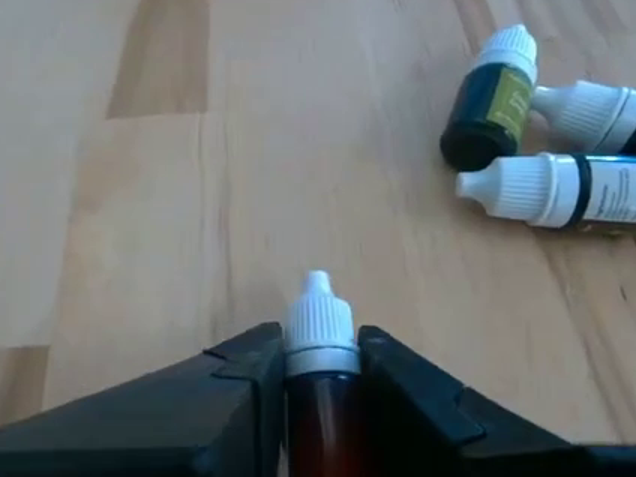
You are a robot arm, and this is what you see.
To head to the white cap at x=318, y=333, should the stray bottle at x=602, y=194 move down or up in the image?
down

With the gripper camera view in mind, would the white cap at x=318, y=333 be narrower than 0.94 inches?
yes

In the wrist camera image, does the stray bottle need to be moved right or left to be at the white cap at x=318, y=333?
left

